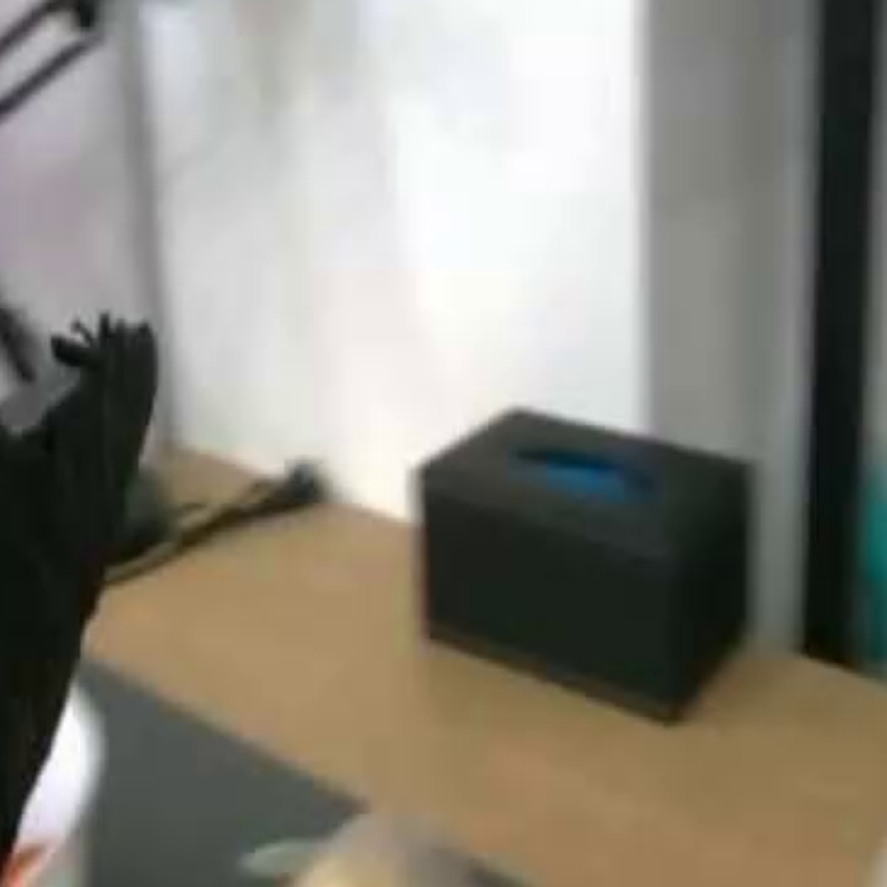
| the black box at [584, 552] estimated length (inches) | 8.8 |
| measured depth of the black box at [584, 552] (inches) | 29.2 |
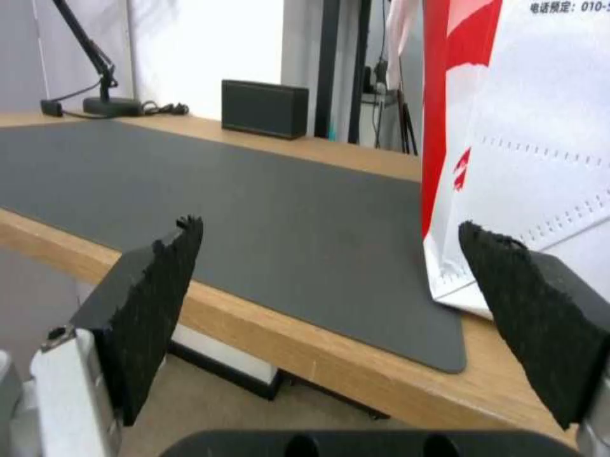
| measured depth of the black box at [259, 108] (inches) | 30.8 |
